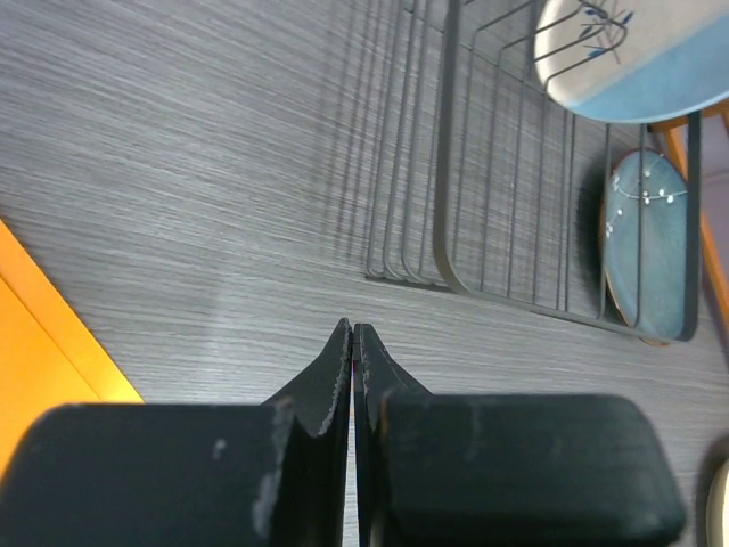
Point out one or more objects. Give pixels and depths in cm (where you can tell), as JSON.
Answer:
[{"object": "black wire dish rack", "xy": [512, 228]}, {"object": "dark blue-grey plate", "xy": [645, 239], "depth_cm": 49.5}]

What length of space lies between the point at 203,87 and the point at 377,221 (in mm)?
138

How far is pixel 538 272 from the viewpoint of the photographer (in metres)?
0.406

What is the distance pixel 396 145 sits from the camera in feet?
1.083

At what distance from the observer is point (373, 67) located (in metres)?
0.323

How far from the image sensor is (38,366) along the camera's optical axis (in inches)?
8.16

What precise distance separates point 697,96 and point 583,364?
24.6 cm

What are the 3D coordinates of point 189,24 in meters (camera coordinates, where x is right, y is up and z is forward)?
(-0.102, 0.146, 0.256)

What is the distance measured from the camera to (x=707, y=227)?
55.9 centimetres

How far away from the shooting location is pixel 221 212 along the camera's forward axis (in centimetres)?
25.9

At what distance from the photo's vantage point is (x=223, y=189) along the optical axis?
26.1 cm

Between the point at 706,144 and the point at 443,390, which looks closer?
the point at 443,390

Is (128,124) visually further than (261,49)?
No

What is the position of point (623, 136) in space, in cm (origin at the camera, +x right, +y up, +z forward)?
(29.2, 15.8, 50.1)

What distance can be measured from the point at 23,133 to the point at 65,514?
0.811 ft

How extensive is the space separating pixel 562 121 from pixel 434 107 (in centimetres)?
16.8

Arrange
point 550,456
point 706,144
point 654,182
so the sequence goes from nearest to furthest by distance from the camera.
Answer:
point 550,456, point 654,182, point 706,144

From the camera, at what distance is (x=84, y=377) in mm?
217
